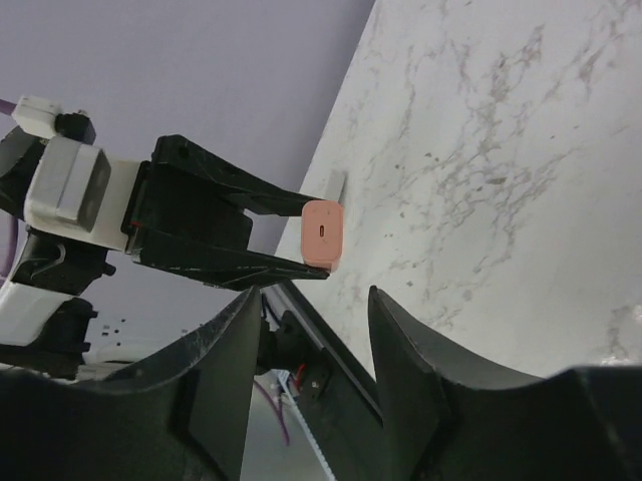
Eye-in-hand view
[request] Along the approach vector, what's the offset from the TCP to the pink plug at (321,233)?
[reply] The pink plug at (321,233): 9.1cm.
